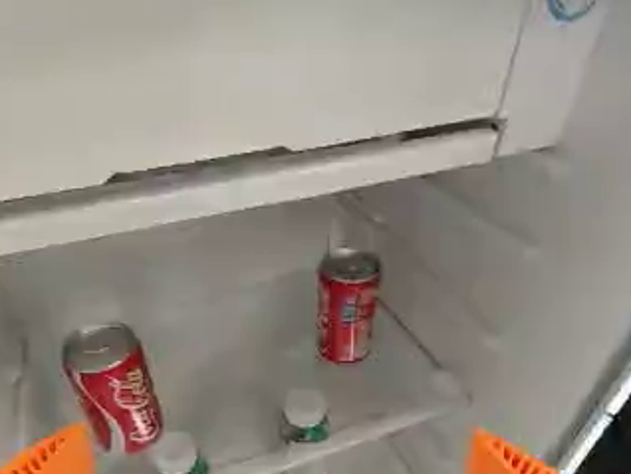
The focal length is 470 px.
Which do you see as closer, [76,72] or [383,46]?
[76,72]

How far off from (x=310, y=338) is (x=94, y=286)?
11.73 inches

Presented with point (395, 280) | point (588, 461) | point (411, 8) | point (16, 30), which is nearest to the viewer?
point (16, 30)

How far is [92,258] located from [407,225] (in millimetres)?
324

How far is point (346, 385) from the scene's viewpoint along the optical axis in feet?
1.68

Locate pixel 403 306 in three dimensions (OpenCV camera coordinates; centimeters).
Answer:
(9.3, 7.6, 50.6)

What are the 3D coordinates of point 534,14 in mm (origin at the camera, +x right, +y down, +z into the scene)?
(104, -104, 258)

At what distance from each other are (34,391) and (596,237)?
496 millimetres

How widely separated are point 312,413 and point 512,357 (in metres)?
0.20

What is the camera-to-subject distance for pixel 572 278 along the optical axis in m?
0.32

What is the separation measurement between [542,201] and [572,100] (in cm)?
6.2

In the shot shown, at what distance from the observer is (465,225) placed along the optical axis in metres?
0.40

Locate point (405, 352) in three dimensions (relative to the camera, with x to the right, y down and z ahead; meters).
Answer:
(0.096, 0.124, 0.497)

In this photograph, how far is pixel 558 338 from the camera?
0.33 meters

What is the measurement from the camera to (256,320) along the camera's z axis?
2.007 feet

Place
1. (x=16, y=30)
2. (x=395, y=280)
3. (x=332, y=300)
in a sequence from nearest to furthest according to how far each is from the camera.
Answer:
(x=16, y=30) → (x=332, y=300) → (x=395, y=280)

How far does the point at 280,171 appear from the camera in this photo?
24.2 centimetres

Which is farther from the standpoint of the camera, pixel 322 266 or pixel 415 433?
pixel 415 433

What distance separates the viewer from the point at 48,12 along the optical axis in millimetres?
168

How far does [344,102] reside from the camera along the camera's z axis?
0.23 metres

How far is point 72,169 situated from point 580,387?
333 millimetres

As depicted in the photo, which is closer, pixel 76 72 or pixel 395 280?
pixel 76 72

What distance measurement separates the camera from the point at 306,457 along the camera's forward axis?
375mm
